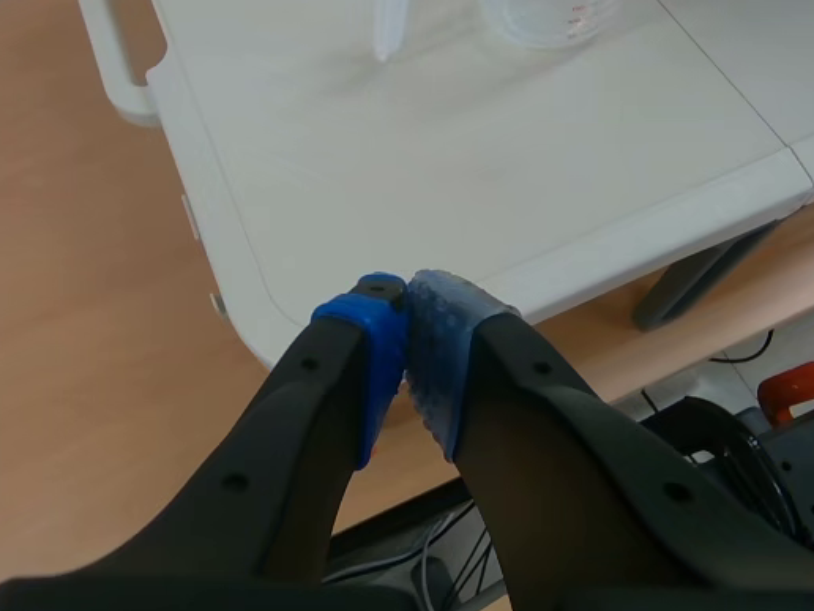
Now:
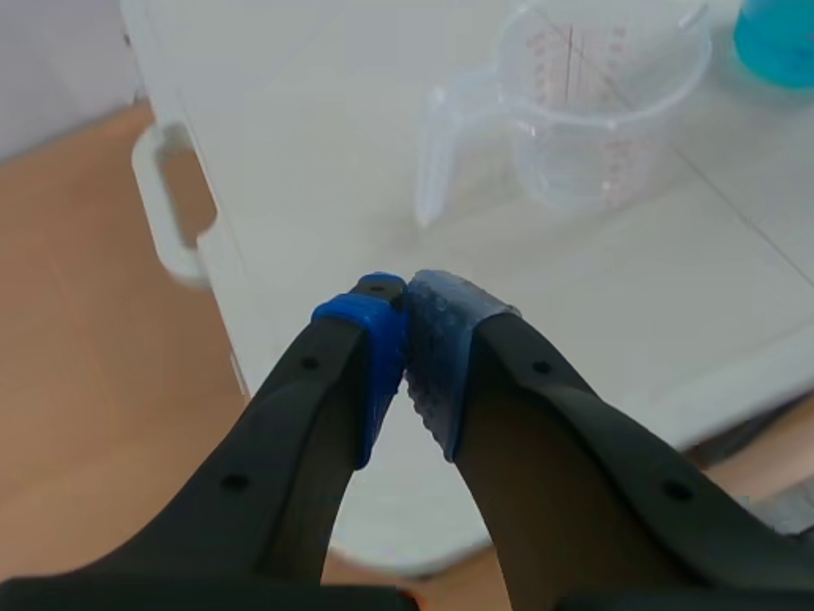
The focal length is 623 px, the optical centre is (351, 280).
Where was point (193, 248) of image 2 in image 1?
[143, 85]
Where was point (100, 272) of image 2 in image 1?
[55, 135]
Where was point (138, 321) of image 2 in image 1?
[96, 184]
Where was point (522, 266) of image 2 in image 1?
[480, 102]
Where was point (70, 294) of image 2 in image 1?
[24, 157]
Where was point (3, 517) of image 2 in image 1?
out of view
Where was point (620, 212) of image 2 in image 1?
[584, 49]
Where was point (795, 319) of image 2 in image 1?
[745, 156]
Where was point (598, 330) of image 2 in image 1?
[551, 165]
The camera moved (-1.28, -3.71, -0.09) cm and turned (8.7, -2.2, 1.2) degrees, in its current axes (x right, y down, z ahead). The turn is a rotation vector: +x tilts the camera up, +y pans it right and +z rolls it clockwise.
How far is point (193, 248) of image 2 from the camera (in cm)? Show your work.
In image 1: (143, 85)
Lens distortion: small
Corrected for the turn = (143, 85) rotated by (-8.7, 2.2, -1.2) degrees = (173, 190)
Shift in y = 190 - 248 = -58 px
Pixels from centre = 190 - 280 = -90 px
Depth = (focal length * move down - pixels from centre * move ahead) / shift = (623 * (-3.71) - (-90) * (-0.09)) / (-58) = (-2311.33 - 8.1) / (-58) = -2319.43 / (-58) = 40.0 cm
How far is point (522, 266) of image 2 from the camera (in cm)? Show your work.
In image 1: (480, 102)
Lens distortion: small
Corrected for the turn = (480, 102) rotated by (-8.7, 2.2, -1.2) degrees = (498, 197)
Shift in y = 197 - 266 = -69 px
Pixels from centre = 197 - 280 = -83 px
Depth = (focal length * move down - pixels from centre * move ahead) / shift = (623 * (-3.71) - (-83) * (-0.09)) / (-69) = (-2311.33 - 7.47) / (-69) = -2318.8 / (-69) = 33.6 cm
